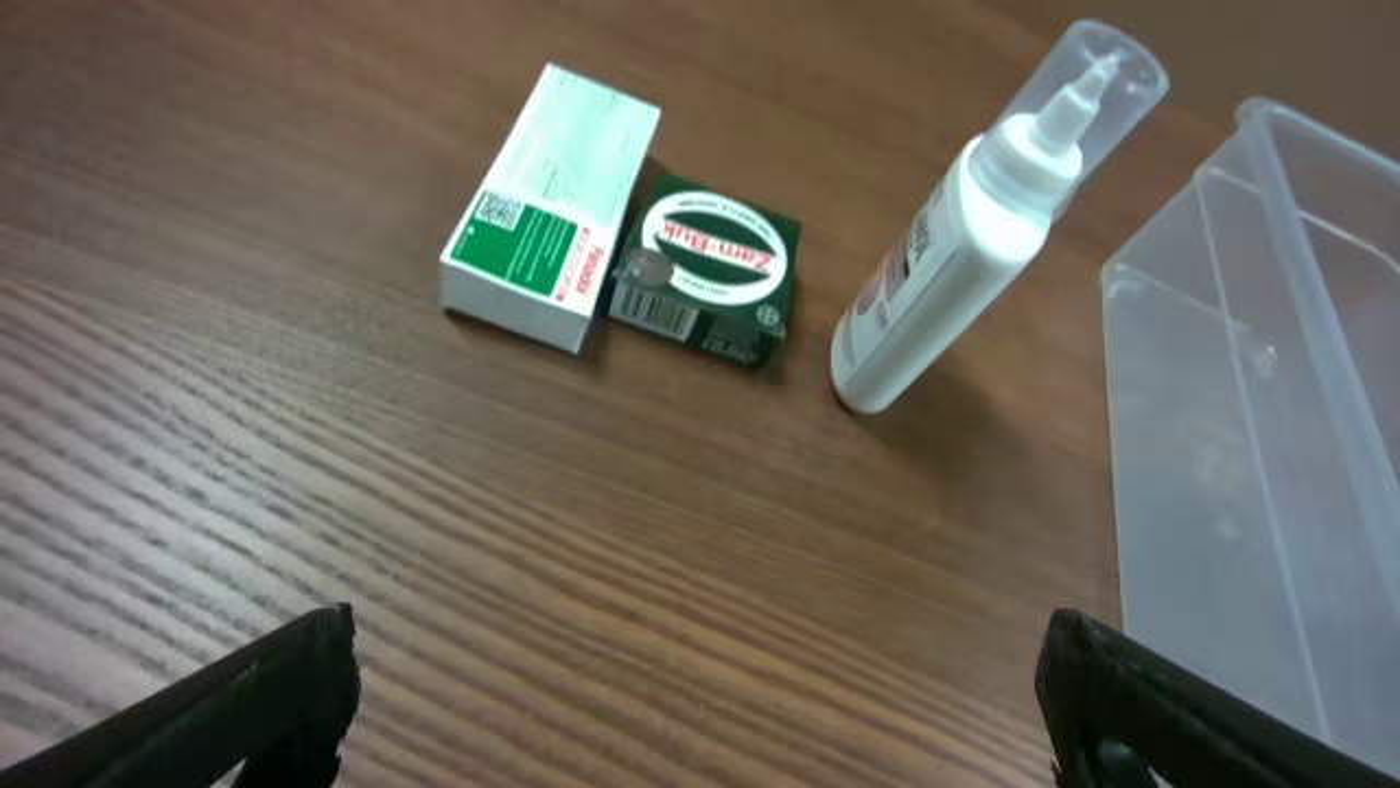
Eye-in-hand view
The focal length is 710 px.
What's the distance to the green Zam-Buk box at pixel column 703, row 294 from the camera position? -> 25.0 cm
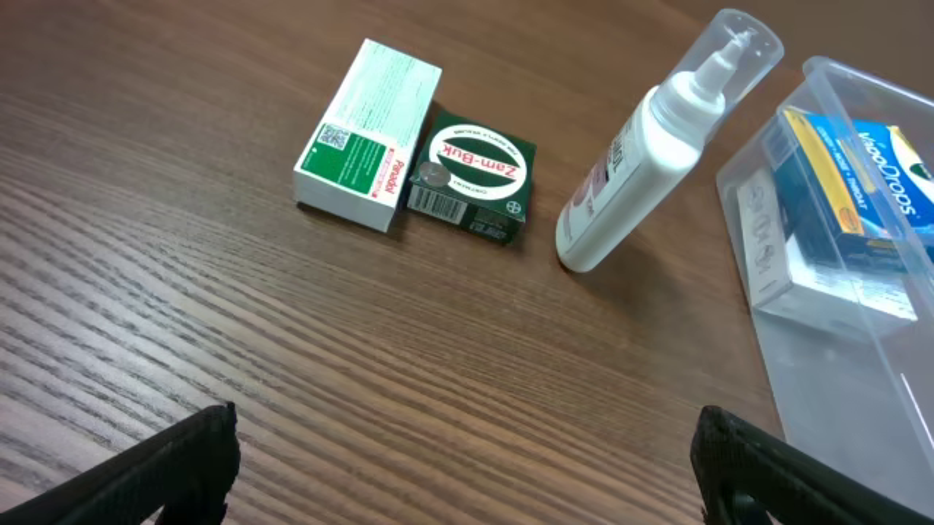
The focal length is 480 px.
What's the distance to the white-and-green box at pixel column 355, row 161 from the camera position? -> 23.6 cm
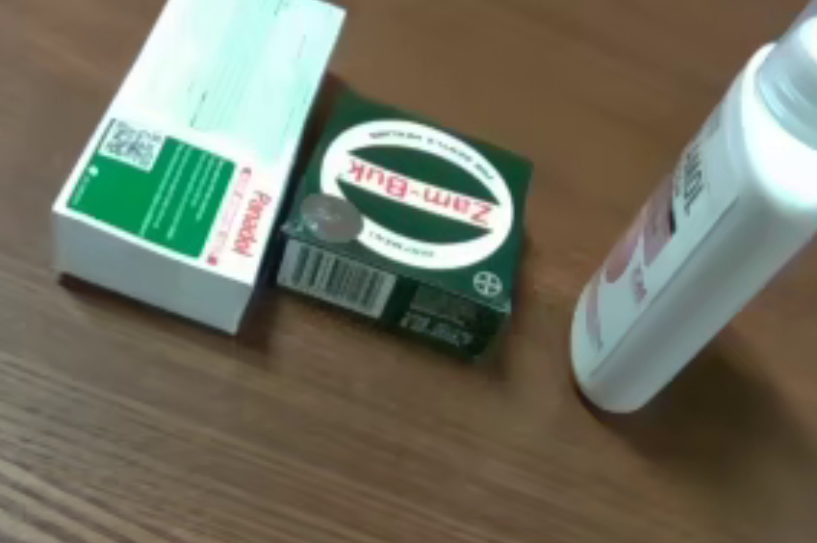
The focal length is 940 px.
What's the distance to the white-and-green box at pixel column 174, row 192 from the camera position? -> 23.6 cm
